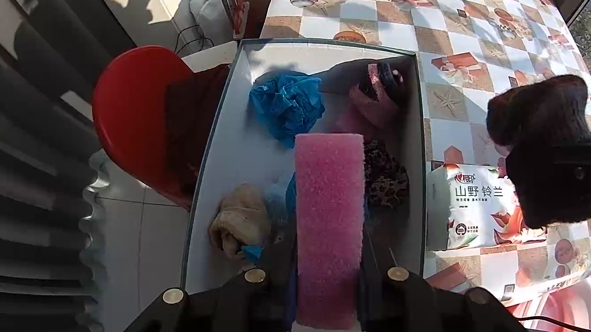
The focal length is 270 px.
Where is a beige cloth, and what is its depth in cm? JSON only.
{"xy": [241, 218], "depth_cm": 24.6}
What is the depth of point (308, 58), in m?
0.32
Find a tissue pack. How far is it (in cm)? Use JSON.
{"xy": [472, 207], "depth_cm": 25.2}
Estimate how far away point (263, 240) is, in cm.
25.3
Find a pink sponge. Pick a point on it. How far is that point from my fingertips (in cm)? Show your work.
Where the fingertips would meet: at (324, 225), depth: about 13.1 cm
Pink sponge: at (330, 216), depth: about 8.2 cm
Ahead = object depth - fingertip depth = 8.2 - 13.1 = -4.9 cm
Right of the fingertips: about 0.2 cm
Down from the fingertips: about -1.6 cm
Total distance = sqrt(ahead^2 + right^2 + down^2) = sqrt((-4.9)^2 + 0.2^2 + (-1.6)^2) = 5.2 cm
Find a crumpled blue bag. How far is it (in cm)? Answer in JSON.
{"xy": [287, 106], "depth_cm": 31.6}
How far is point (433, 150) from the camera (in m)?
0.34
